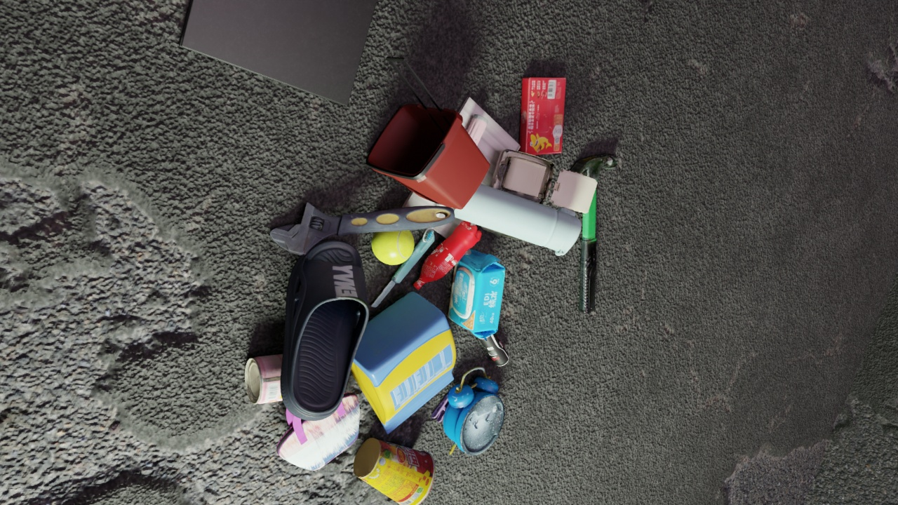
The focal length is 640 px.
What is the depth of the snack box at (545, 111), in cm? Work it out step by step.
Endpoints: (543, 77), (539, 155)
True size ≈ 13.7 cm
Size in pixels = √((543 - 539)² + (155 - 77)²) = 78 px
Depth = focal length · true size / size in pixels = 640 · 13.7 / 78 = 112.4 cm
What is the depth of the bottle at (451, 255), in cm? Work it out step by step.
Endpoints: (476, 225), (414, 288)
True size ≈ 14.5 cm
Size in pixels = √((476 - 414)² + (288 - 225)²) = 88 px
Depth = focal length · true size / size in pixels = 640 · 14.5 / 88 = 105.5 cm
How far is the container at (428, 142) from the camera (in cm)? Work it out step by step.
Endpoints: (388, 57), (460, 209)
True size ≈ 24.0 cm
Size in pixels = √((460 - 388)² + (209 - 57)²) = 168 px
Depth = focal length · true size / size in pixels = 640 · 24.0 / 168 = 91.4 cm
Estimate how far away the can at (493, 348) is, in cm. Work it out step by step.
Endpoints: (486, 337), (505, 365)
True size ≈ 6.3 cm
Size in pixels = √((505 - 486)² + (365 - 337)²) = 34 px
Depth = focal length · true size / size in pixels = 640 · 6.3 / 34 = 118.6 cm
